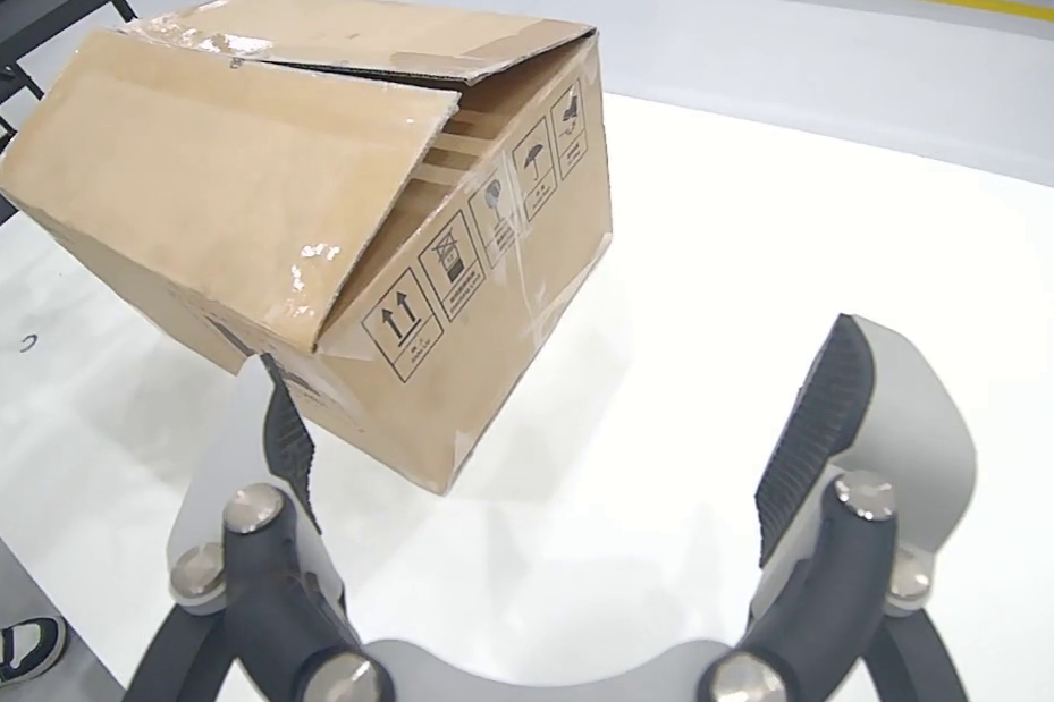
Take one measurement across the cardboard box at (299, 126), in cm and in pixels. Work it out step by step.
Actual size ≈ 34.7 cm
Opposite edges: (139, 21), (565, 303)
Apparent size = √((565 - 139)² + (303 - 21)²) = 511 px
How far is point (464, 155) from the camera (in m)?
0.265
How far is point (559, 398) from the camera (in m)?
0.357
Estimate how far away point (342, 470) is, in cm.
34.6
